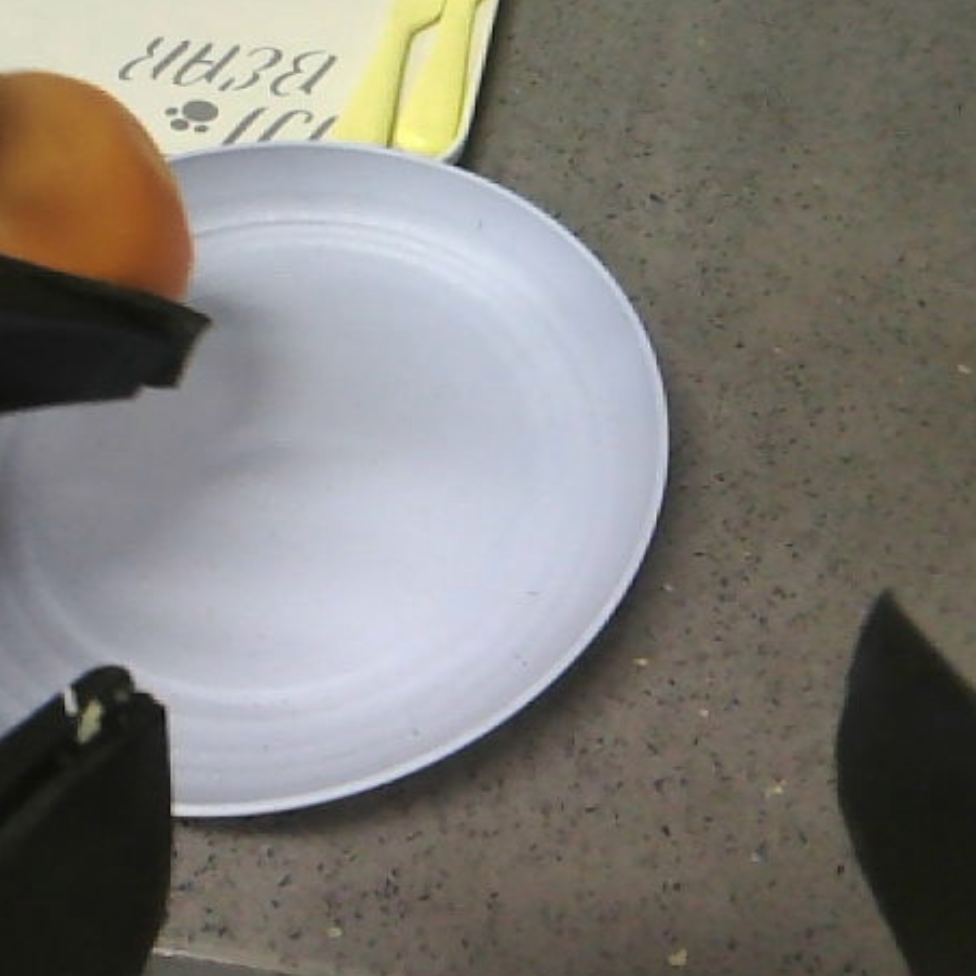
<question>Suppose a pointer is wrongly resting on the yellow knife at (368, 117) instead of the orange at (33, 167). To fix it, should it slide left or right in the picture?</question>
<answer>left</answer>
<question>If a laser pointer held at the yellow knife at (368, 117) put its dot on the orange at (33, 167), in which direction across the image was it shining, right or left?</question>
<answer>left</answer>
